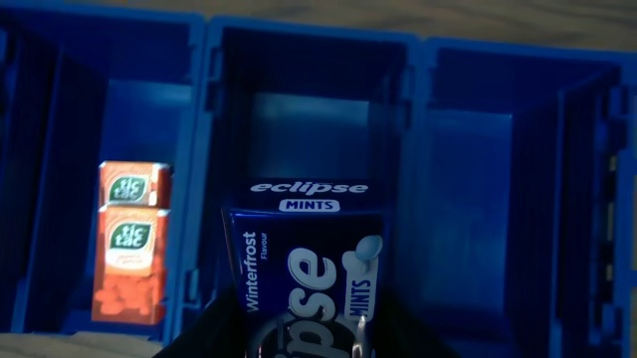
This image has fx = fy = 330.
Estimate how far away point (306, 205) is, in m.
0.07
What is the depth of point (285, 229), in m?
0.06
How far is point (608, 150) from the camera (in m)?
0.15
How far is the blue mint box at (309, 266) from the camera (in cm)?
6.6
